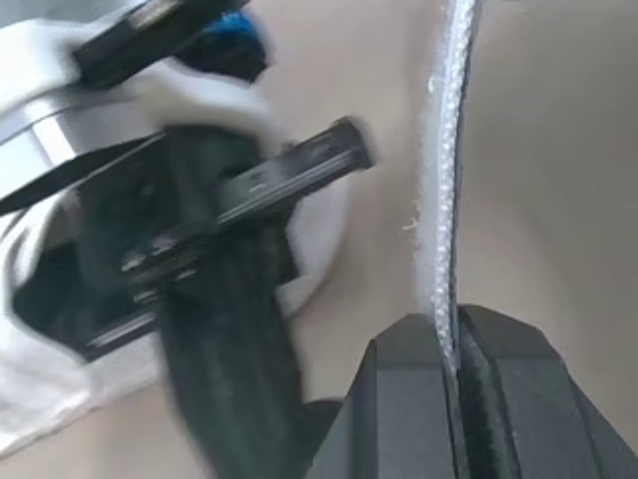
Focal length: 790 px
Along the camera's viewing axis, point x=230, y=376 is 194 mm out.
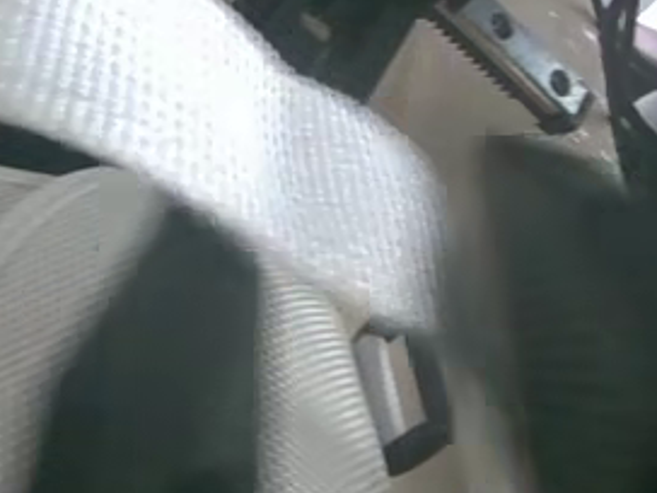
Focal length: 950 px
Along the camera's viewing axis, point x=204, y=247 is 71 mm out.
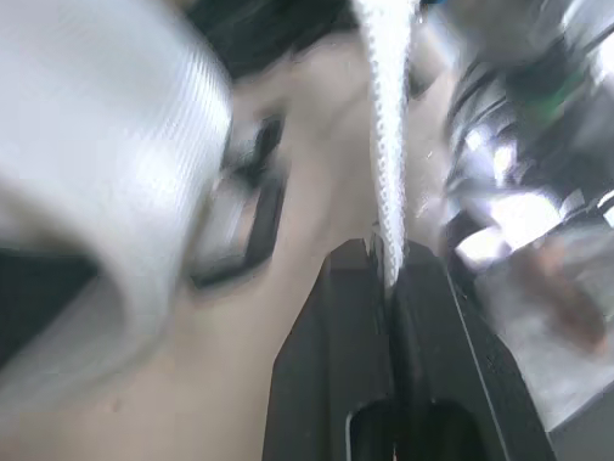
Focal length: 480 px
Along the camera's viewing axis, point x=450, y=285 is 72 mm out.
